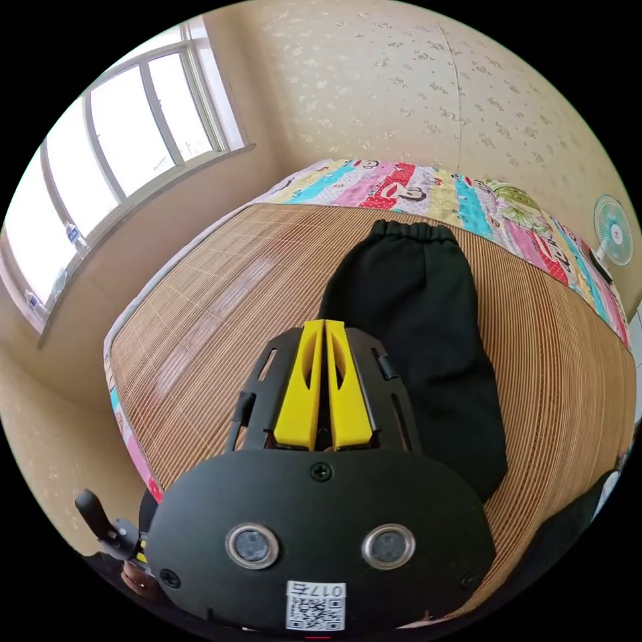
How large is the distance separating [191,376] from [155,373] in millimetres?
120

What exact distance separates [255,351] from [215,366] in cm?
7.8

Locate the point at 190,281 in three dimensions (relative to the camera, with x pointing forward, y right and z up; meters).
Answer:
(0.451, -0.357, 0.130)

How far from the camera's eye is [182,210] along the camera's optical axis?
0.83 metres

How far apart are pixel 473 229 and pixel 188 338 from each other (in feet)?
2.59

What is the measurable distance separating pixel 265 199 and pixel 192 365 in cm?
78.3

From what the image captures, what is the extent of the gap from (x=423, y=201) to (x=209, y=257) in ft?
2.43

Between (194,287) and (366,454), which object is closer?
(366,454)

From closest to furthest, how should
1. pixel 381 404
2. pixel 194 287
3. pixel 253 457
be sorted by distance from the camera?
pixel 253 457 → pixel 381 404 → pixel 194 287

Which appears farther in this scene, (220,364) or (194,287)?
(194,287)

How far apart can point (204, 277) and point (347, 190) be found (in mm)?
620

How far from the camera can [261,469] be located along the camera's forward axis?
1.74 inches

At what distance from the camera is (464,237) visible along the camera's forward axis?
367mm

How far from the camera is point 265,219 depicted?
57.5 centimetres

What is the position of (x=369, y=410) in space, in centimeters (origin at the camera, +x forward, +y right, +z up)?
(6.7, 2.0, -3.2)

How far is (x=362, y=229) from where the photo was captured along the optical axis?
43.5 cm

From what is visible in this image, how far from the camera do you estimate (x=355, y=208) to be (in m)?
0.51

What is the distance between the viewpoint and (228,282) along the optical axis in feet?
1.34

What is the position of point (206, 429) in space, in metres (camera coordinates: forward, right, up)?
(0.228, -0.165, -0.153)

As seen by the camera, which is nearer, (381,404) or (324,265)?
(381,404)

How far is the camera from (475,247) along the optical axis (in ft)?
1.13

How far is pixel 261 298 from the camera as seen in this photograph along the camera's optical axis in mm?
355

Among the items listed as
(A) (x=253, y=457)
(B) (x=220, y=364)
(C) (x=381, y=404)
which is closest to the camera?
(A) (x=253, y=457)
